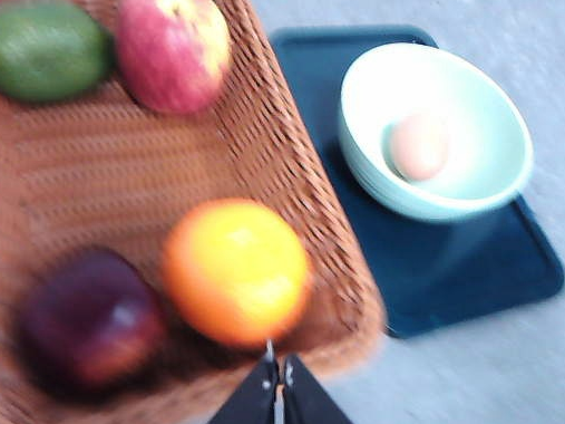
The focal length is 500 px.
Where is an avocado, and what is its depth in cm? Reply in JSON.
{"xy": [40, 50], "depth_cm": 29.5}
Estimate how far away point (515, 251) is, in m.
0.386
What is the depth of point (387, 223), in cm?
37.2
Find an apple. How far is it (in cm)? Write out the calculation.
Location: (172, 45)
Endpoints: (116, 47), (230, 47)
Size in pixels = 230 − 116 = 114 px
Actual size ≈ 6.9 cm
Depth = focal length × actual size / size in pixels = 500 × 6.9 / 114 = 30.3 cm
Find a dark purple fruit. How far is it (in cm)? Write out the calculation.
Location: (90, 323)
Endpoints: (48, 272), (136, 367)
Size in pixels = √((136 − 48)² + (367 − 272)²) = 129 px
Actual size ≈ 5.9 cm
Depth = focal length × actual size / size in pixels = 500 × 5.9 / 129 = 22.9 cm
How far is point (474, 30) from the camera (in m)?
0.510
